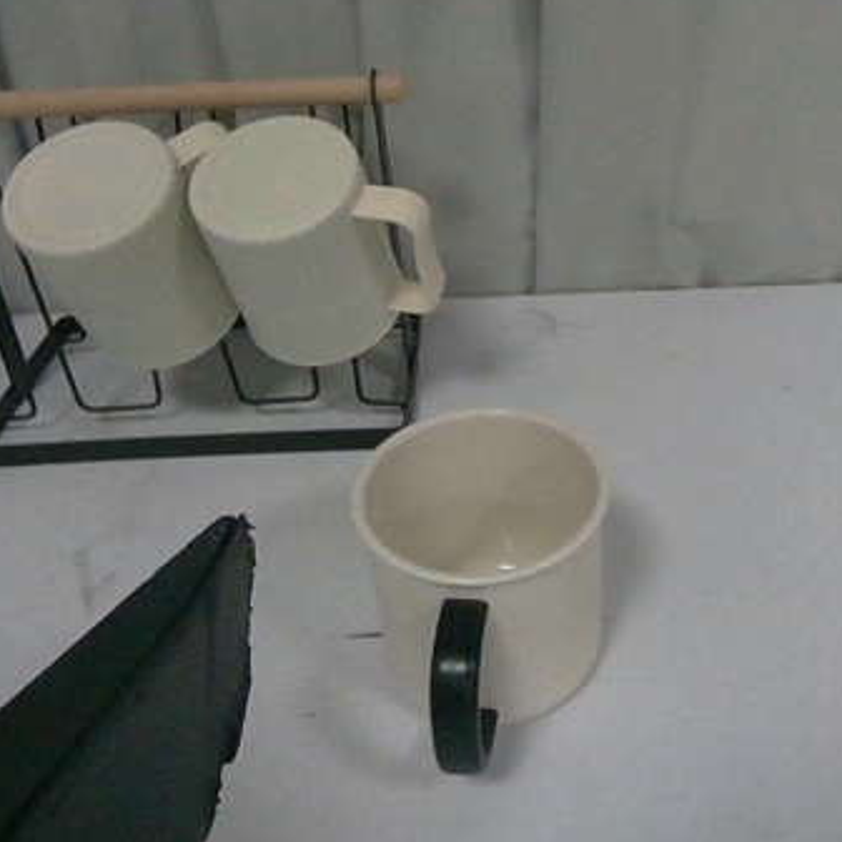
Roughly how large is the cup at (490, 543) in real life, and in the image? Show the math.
Physical size ≈ 12.0 cm
Edge pixels: (459, 411), (532, 718)
Size in pixels = √((532 − 459)² + (718 − 411)²) = 316 px
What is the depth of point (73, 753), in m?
0.068
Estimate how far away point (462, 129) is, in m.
0.560
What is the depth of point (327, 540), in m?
0.459
